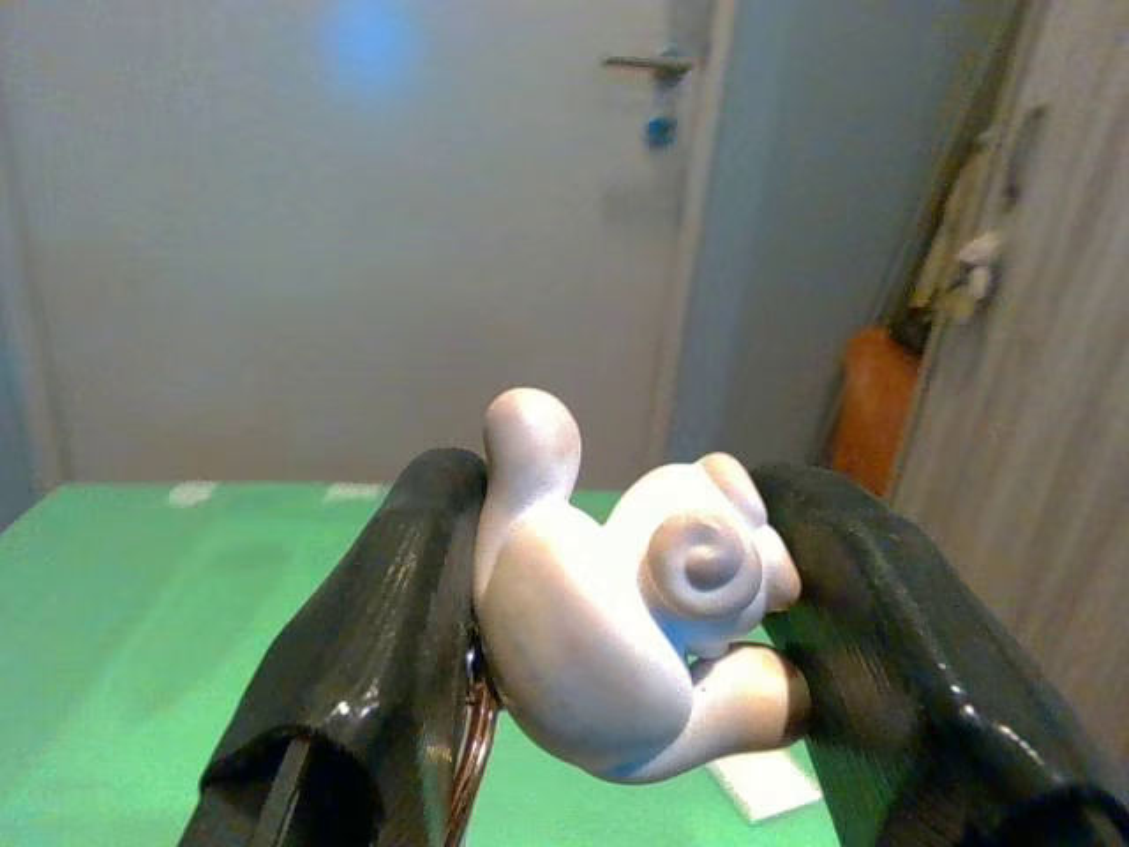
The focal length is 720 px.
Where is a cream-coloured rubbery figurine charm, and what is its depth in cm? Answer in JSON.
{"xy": [613, 622], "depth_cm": 7.1}
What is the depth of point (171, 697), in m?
0.421
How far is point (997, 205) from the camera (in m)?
0.843
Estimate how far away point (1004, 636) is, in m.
0.064
